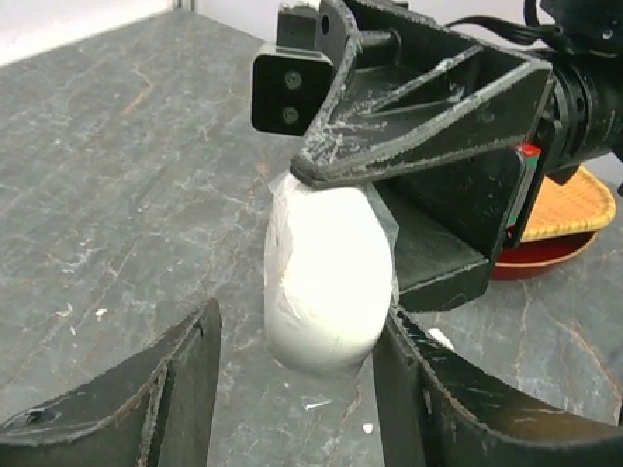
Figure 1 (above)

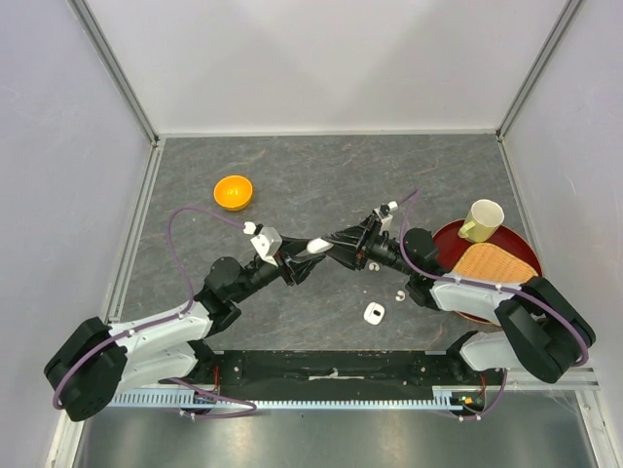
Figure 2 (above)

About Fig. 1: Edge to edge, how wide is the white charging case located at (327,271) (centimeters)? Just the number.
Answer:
2.9
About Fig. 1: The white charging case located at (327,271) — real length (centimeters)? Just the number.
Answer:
4.2
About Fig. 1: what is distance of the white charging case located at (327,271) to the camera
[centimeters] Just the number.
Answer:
11.4
